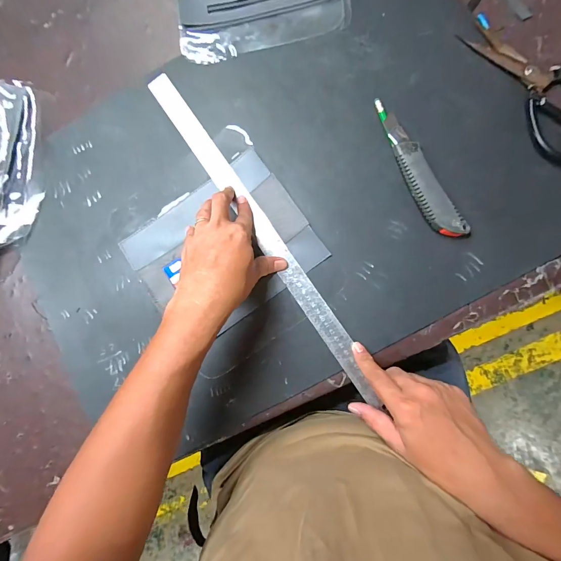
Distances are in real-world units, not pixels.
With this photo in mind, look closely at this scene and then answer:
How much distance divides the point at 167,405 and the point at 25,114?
475mm

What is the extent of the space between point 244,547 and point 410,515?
14.4 centimetres

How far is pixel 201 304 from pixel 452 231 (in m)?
0.289

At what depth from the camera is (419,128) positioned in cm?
39.4

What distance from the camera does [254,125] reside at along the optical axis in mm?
417

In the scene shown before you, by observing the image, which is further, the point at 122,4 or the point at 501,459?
the point at 122,4

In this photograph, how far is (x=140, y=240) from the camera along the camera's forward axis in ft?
1.395

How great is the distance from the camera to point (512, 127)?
1.245ft

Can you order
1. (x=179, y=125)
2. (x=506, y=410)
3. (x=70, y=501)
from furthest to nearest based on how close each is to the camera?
(x=506, y=410) > (x=179, y=125) > (x=70, y=501)

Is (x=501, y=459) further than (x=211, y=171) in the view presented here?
No

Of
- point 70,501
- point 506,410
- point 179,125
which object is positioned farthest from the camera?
point 506,410

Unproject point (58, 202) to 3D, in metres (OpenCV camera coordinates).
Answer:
(-0.312, -0.109, 0.449)

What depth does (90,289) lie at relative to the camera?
0.436 m

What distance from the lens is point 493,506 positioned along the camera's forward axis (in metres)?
0.273

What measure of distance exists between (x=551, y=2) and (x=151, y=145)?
540 millimetres

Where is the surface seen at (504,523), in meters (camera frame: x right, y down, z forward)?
(0.188, 0.204, 0.268)

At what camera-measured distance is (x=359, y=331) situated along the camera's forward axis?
1.257 feet

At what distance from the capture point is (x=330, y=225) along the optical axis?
1.301 feet

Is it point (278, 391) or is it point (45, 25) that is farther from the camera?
point (45, 25)

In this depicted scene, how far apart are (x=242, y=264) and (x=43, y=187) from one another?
344mm

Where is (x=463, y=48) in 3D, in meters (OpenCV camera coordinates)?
(0.230, -0.291, 0.401)

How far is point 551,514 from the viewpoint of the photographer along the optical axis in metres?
0.267

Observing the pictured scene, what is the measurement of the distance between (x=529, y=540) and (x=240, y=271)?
0.332m
